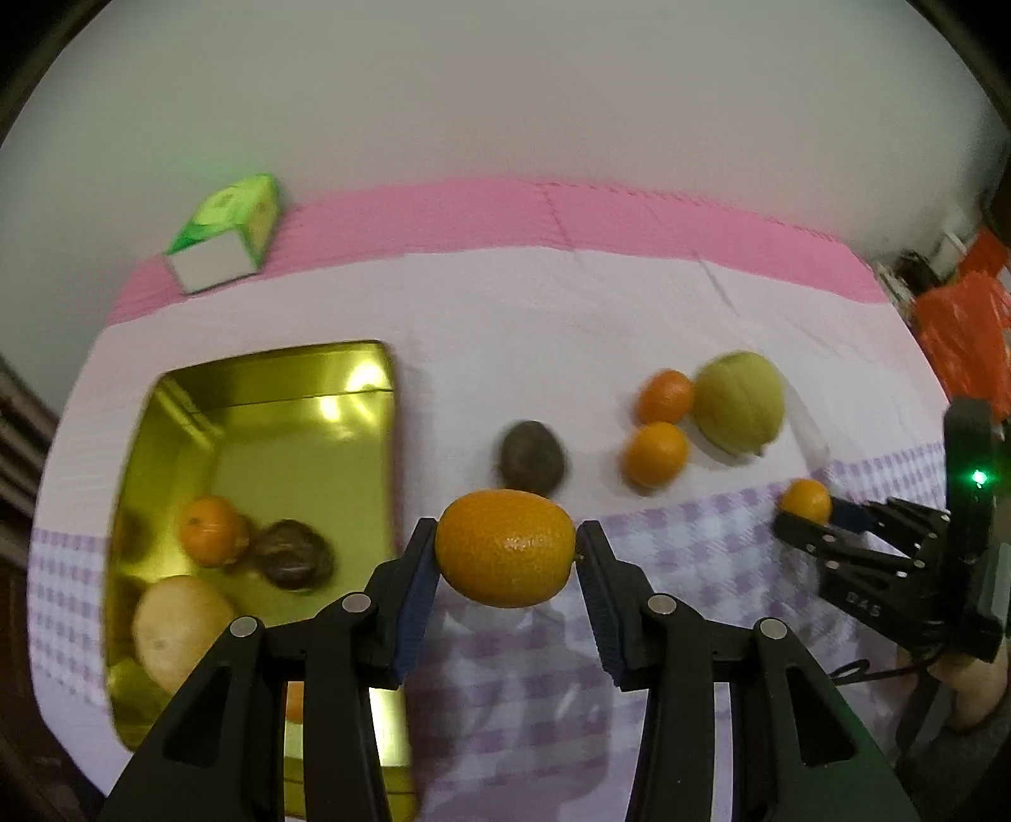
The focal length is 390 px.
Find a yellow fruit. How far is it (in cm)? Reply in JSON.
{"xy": [503, 546], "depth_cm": 10.0}
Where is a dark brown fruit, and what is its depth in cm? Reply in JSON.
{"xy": [531, 458], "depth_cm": 19.3}
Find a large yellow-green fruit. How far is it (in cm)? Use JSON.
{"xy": [738, 389], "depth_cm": 19.5}
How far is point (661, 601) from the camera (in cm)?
7.5
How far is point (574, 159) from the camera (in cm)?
37.3
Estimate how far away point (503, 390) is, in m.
0.244
